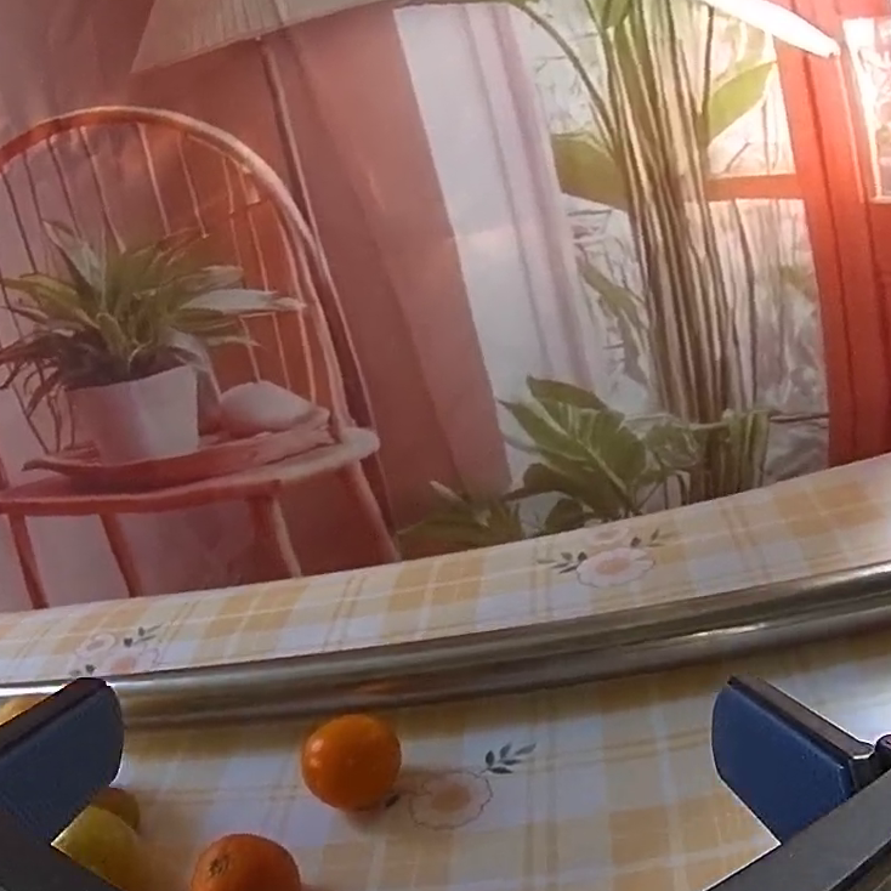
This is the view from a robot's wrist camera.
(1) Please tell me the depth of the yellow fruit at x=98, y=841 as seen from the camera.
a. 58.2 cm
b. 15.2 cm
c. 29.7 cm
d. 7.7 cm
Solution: c
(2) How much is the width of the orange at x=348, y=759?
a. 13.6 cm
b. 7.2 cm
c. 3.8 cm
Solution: c
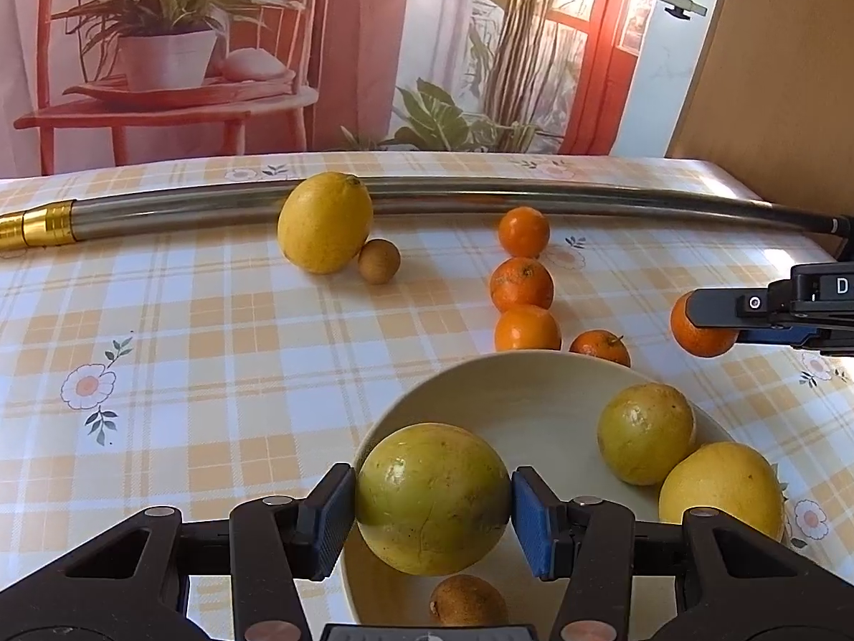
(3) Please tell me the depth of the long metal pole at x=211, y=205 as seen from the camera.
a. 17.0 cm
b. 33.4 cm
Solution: b
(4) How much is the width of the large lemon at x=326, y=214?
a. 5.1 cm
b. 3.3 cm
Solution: a
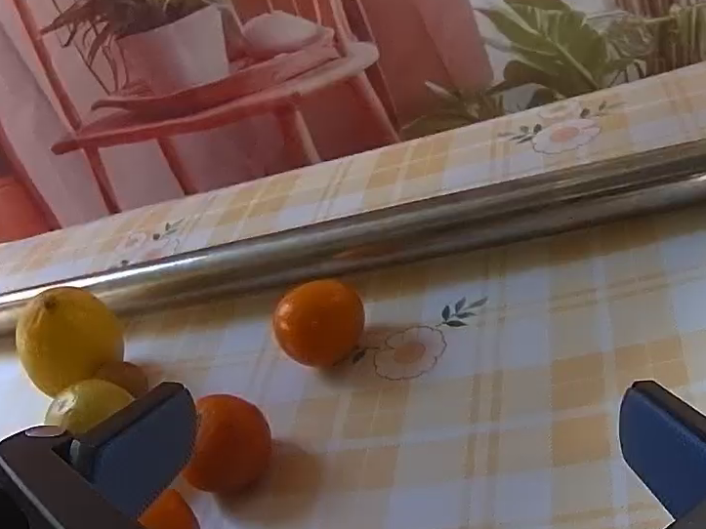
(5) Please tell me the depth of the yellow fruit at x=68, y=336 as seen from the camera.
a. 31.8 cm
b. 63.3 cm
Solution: a
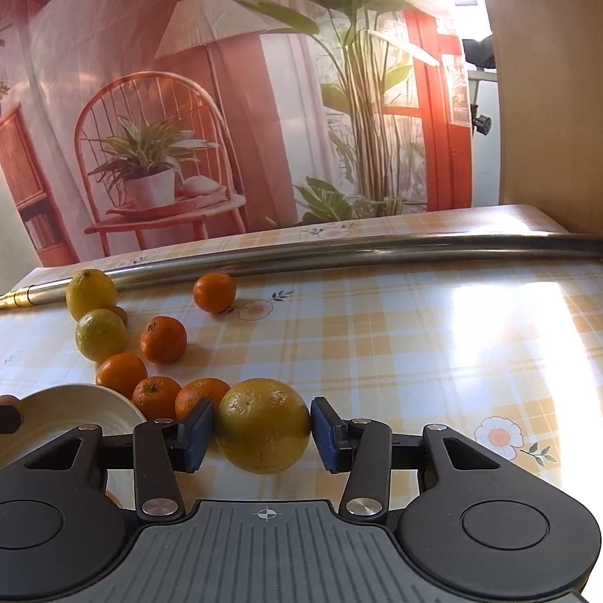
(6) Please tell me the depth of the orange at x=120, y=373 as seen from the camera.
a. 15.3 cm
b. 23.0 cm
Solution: b
